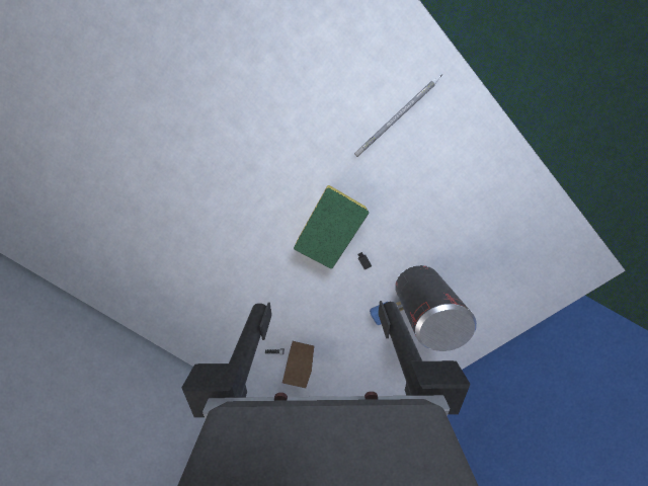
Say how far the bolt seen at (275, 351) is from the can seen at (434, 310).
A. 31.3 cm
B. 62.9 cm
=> A. 31.3 cm
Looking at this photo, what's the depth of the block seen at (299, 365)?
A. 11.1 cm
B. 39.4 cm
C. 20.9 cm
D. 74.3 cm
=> B. 39.4 cm
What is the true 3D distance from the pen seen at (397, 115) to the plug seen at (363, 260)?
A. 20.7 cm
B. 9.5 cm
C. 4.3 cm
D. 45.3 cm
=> A. 20.7 cm
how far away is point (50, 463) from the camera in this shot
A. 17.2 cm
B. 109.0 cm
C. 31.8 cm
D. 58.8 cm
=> C. 31.8 cm
